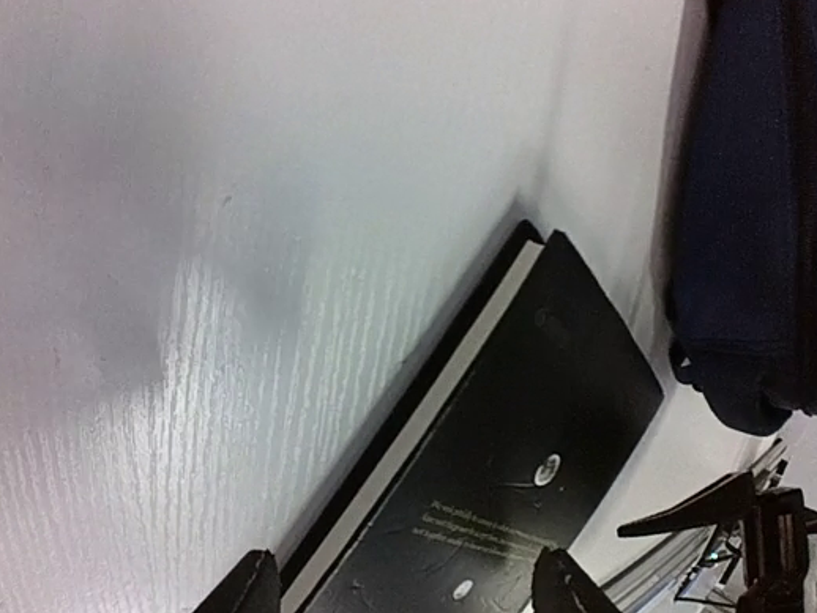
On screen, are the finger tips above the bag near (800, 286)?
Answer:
No.
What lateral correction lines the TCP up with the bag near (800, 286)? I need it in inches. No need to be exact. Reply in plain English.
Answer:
The off-center distance of the bag near (800, 286) from the gripper centerline is 6 in to the right.
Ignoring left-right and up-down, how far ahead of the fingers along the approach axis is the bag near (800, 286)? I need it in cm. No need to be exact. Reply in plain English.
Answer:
Only counting the approach direction, the bag near (800, 286) is forward of the fingertip plane by 11 cm.
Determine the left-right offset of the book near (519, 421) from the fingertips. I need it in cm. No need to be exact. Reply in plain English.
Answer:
For the fingers to line up with the book near (519, 421), the hand should shift 4 cm to the right.
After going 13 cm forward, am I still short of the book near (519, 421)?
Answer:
no
